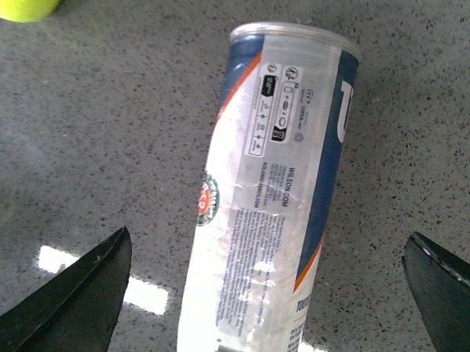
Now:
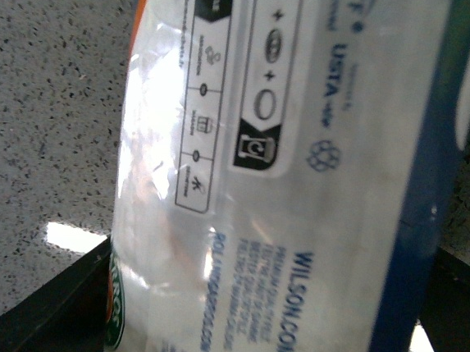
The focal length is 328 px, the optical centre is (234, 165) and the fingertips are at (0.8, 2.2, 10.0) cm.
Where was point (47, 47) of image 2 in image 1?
[164, 91]
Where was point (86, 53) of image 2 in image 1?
[187, 97]
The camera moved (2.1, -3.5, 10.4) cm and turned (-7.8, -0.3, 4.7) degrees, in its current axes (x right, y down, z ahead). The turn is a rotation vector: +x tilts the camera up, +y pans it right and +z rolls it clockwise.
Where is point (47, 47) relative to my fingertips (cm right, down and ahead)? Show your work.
In image 1: (164, 91)
Lens distortion: small
Corrected for the turn = (164, 91) rotated by (7.8, 0.3, -4.7) degrees = (155, 49)
Shift in x = 155 - 47 = 108 px
Pixels from centre = 155 - 234 = -79 px
Depth = (focal length · move right - pixels from centre · move ahead) / shift = (328 · 2.1 - (-79) · 10.4) / 108 = (688.8 - (-821.6)) / 108 = 1510.4 / 108 = 14.0 cm
Right of the camera = (x - centre x) · depth / focal length = (47 - 234) · 14.0 / 328 = -8.0 cm
Down from the camera = (y - centre y) · depth / focal length = (47 - 165) · 14.0 / 328 = -5.0 cm
Offset = (right, down, depth) - fingertips = (-8.0, -5.0, 14.0) - (0.8, 2.2, 10.0) = (-8.8, -7.2, 4.0) cm
Is that point where the fingertips would close? no
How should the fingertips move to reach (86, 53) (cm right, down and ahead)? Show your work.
In image 1: (187, 97)
Lens distortion: small
Corrected for the turn = (187, 97) rotated by (7.8, 0.3, -4.7) degrees = (180, 53)
Shift in x = 180 - 86 = 94 px
Pixels from centre = 180 - 234 = -54 px
Depth = (focal length · move right - pixels from centre · move ahead) / shift = (328 · 2.1 - (-54) · 10.4) / 94 = (688.8 - (-561.6)) / 94 = 1250.4 / 94 = 13.3 cm
Right of the camera = (x - centre x) · depth / focal length = (86 - 234) · 13.3 / 328 = -6.0 cm
Down from the camera = (y - centre y) · depth / focal length = (53 - 165) · 13.3 / 328 = -4.5 cm
Offset = (right, down, depth) - fingertips = (-6.0, -4.5, 13.3) - (0.8, 2.2, 10.0) = (-6.8, -6.7, 3.3) cm
Is that point where the fingertips would close? no
